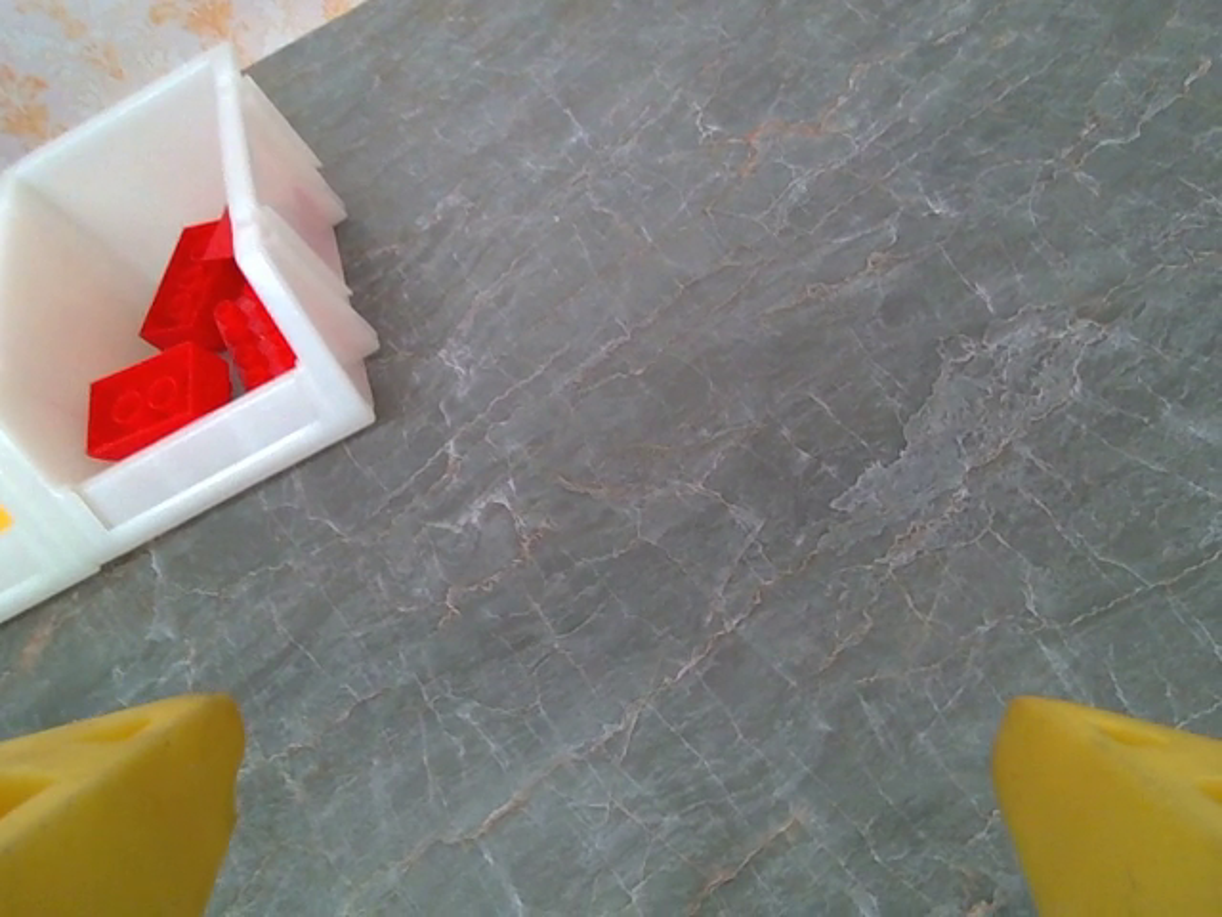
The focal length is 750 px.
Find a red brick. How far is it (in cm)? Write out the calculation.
Location: (163, 402)
Opposite edges: (88, 431), (224, 362)
Apparent size = sqrt((224 - 88)^2 + (431 - 362)^2) = 153 px
Real size ≈ 5.5 cm
Distance = focal length * real size / apparent size = 750 * 5.5 / 153 = 27.0 cm
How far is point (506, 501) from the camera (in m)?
0.26
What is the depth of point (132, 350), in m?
0.33
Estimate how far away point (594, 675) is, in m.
0.22
